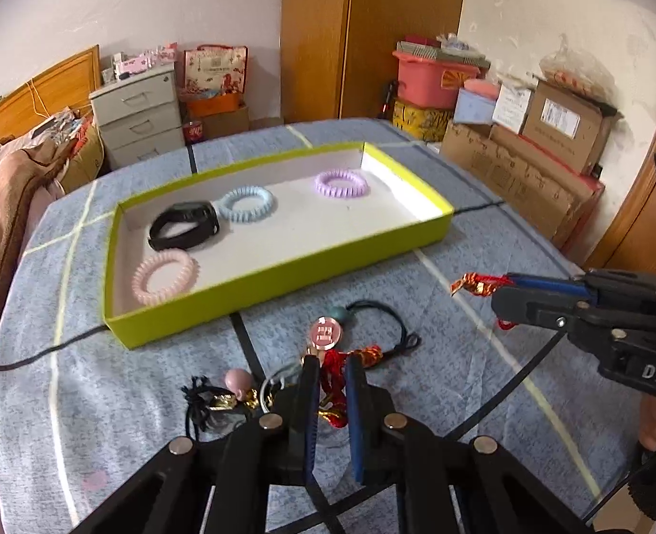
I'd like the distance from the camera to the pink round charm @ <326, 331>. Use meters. 0.176
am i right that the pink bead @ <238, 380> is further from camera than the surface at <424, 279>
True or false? false
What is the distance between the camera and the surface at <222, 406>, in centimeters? 14.1
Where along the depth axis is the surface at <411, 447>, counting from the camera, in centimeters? 6.4
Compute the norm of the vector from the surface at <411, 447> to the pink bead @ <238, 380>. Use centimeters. 11.2
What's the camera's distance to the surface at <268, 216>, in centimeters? 26.1
